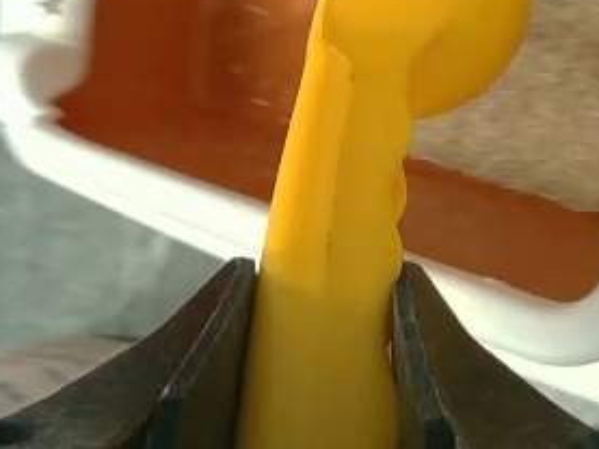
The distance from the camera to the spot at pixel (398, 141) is 0.153 m.
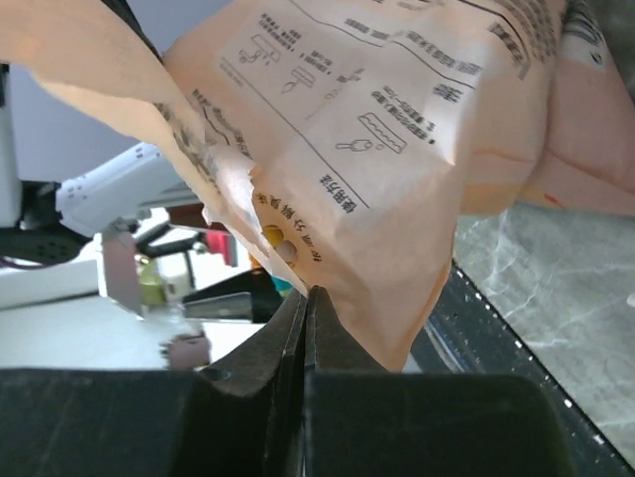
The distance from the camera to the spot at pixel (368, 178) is 0.146 m.
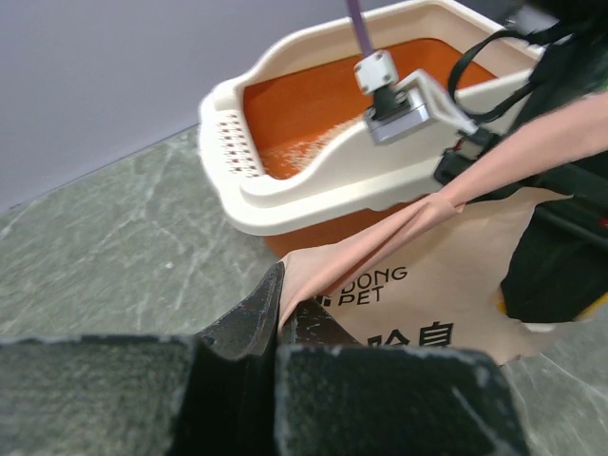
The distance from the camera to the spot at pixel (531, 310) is 0.200 m.
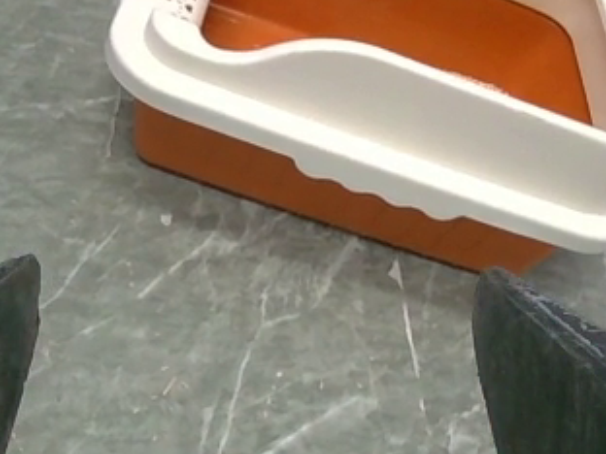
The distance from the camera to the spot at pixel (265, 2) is 0.687 m.
